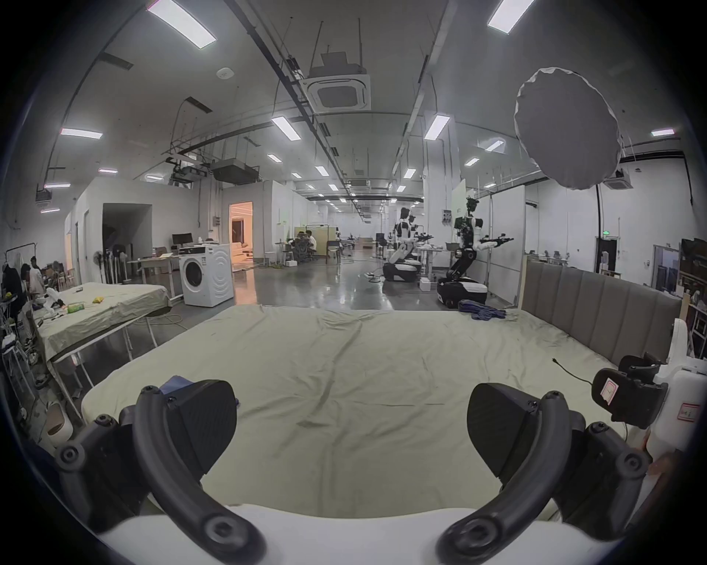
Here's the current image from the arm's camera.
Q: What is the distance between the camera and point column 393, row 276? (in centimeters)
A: 433.9 centimeters
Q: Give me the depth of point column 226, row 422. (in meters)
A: 0.074 meters
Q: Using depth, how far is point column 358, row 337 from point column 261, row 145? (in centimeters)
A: 813.2 centimeters
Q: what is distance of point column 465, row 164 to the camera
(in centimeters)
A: 655.1 centimeters
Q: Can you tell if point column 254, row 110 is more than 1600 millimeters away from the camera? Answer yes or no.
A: Yes
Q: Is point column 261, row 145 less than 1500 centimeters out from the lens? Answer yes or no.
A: Yes
